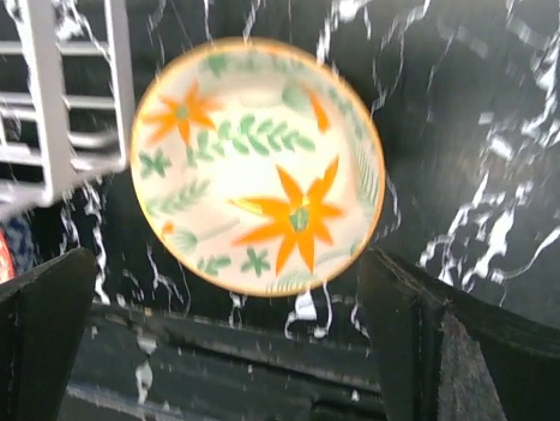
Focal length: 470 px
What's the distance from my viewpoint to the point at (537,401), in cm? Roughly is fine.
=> Somewhere near 6 cm.
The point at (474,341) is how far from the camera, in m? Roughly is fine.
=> 0.08 m.
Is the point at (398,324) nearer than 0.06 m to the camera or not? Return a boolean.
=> false
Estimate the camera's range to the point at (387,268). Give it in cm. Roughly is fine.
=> Looks like 13 cm.
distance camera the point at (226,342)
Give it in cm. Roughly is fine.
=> Looks like 33 cm.
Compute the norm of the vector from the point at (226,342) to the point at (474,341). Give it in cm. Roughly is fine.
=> Best guess: 27 cm.
